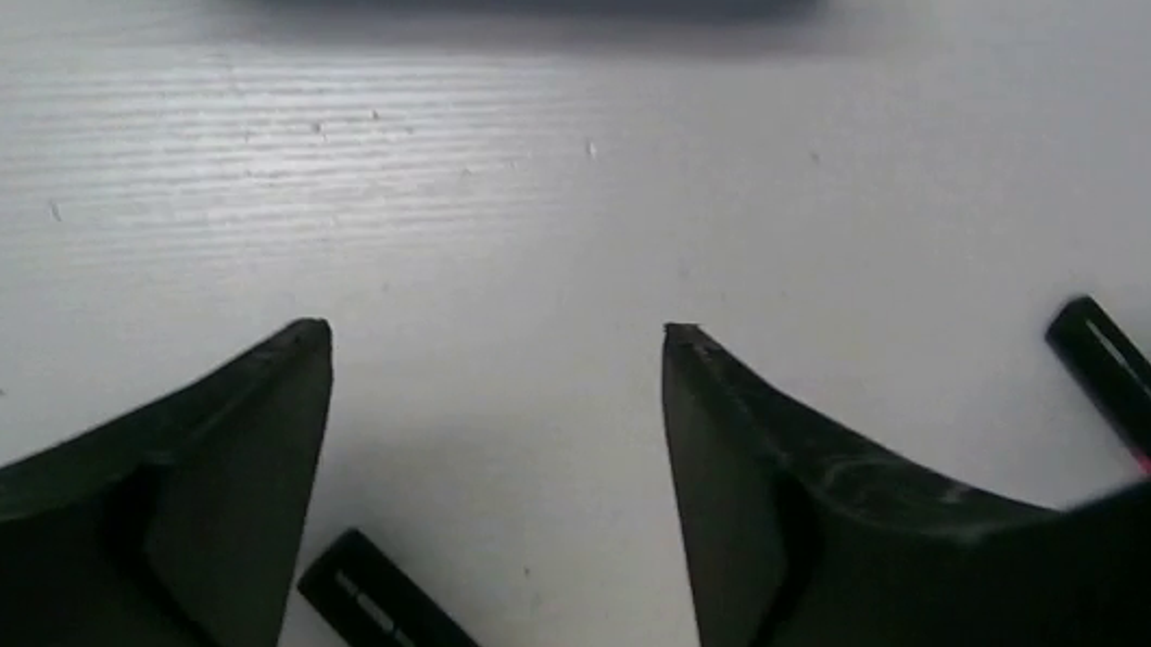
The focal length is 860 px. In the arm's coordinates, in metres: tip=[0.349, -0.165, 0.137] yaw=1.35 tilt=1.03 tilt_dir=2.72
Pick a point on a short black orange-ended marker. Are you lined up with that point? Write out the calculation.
Short black orange-ended marker: pixel (411, 641)
Where the gripper would land if it went straight down: (381, 344)
Gap right in the image ≈ 0.010 m
Gap up in the image ≈ -0.088 m
Image right, in the arm's axes = (cos(yaw), sin(yaw)) = (cos(1.35), sin(1.35)) = (0.219, 0.976)
Image up, in the arm's axes = (-sin(yaw), cos(yaw)) = (-0.976, 0.219)
Move = gap right × image right + gap up × image up = 0.010 × (0.219, 0.976) + (-0.088) × (-0.976, 0.219) = (0.088, -0.010) m
Target = tip + move = (0.349, -0.165) + (0.088, -0.010) = (0.437, -0.175) m
Distance to move = √(0.088² + (-0.010)²) = 0.089 m
Lined up (within 0.02 m)? 0.089 ≥ 0.02, so no
